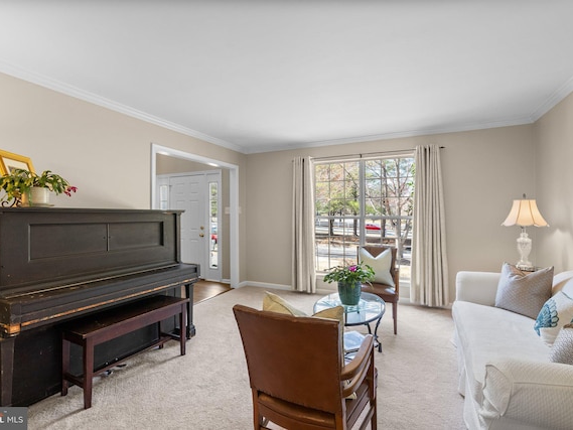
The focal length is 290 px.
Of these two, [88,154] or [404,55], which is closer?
[404,55]

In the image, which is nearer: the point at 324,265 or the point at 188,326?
the point at 188,326

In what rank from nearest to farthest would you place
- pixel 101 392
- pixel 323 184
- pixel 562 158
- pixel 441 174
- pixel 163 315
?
1. pixel 101 392
2. pixel 163 315
3. pixel 562 158
4. pixel 441 174
5. pixel 323 184

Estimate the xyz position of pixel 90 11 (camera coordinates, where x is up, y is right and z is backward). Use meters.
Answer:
(1.16, -1.12, -1.63)

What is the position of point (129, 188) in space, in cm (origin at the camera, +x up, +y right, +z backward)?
(29, -174, -318)

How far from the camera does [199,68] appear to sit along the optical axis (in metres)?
2.34

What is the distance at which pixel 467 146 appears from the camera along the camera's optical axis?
13.0 ft

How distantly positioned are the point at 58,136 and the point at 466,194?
4702 mm

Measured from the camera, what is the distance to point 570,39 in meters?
2.03

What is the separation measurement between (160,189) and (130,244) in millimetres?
3706

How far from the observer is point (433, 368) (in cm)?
250

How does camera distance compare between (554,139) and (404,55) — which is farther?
(554,139)

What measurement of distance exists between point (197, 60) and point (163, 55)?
0.24 metres

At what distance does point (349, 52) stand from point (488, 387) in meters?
2.13

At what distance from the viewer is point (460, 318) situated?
2346 mm

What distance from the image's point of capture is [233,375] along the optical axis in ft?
7.87

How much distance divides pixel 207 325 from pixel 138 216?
1.56 meters

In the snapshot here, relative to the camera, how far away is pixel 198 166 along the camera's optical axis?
18.4ft

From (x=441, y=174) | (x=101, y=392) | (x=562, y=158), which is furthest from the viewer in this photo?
(x=441, y=174)

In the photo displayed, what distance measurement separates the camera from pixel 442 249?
4.01 meters

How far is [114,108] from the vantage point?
303 centimetres

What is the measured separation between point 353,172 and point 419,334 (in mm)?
2533

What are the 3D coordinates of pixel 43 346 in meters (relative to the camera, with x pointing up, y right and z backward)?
(-0.94, -1.74, -2.04)
